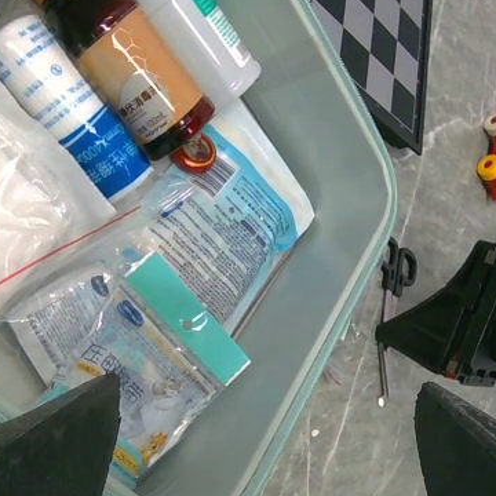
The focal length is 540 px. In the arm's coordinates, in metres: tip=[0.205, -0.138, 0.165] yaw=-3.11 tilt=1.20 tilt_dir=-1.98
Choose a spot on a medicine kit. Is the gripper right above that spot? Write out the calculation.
Medicine kit: pixel (386, 219)
Going straight down, the gripper lands at: (50, 387)
Offset right in the picture ≈ 0.171 m
Offset up in the picture ≈ 0.105 m
Picture right, in the arm's axes = (cos(yaw), sin(yaw)) = (cos(-3.11), sin(-3.11)) = (-1.000, -0.032)
Picture up, in the arm's axes = (-sin(yaw), cos(yaw)) = (0.032, -1.000)
Move = offset right · picture right + offset up · picture up = 0.171 · (-1.000, -0.032) + 0.105 · (0.032, -1.000) = (-0.168, -0.110) m
Target = tip + move = (0.205, -0.138) + (-0.168, -0.110) = (0.037, -0.248) m
Length of the move = √((-0.168)² + (-0.110)²) = 0.201 m
Lined up (within 0.02 m)? 0.201 ≥ 0.02, so no
